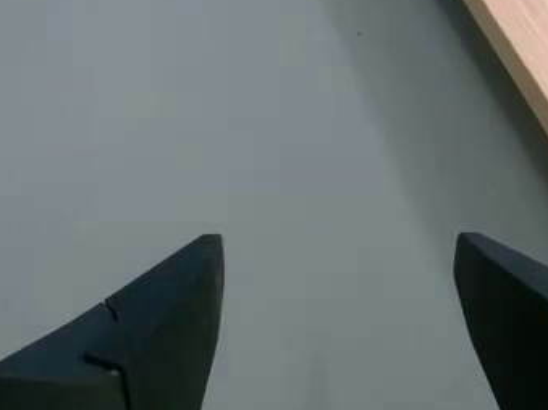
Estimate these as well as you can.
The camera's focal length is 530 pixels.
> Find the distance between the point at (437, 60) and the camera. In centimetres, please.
27.8 cm.
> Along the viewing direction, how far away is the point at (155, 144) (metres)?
0.260 m.
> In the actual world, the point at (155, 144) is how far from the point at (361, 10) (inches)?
5.6 in.
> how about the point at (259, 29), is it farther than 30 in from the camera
No.
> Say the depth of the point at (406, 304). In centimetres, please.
22.2 cm.
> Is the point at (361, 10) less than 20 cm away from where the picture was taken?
No.
